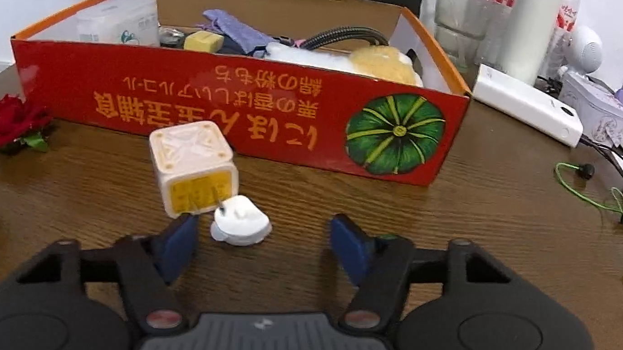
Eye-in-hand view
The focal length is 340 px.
The small white plug adapter or the cream cube charger, which one is longer in real life? cream cube charger
To reach the white power bank, which way would the box located at 218,104 need to slide across the image, right or left? right
the spot where the small white plug adapter located at 240,224 is: what camera-relative move (left/right, up/down, forward/back) gets the white power bank located at 527,104 there? Use metres. Roughly is fine. Positive means right and down and forward. [-0.30, 0.08, -0.13]
Assuming the small white plug adapter stays put, should the cream cube charger be carried down or up in the picture to reach it? down
The cream cube charger stays where it is. Does the white power bank need to be moved left or right to reach it? left
Should the box located at 218,104 go down or up in the frame in order to reach the cream cube charger? down
From where the camera sits, is the cream cube charger farther or closer than the white power bank? closer
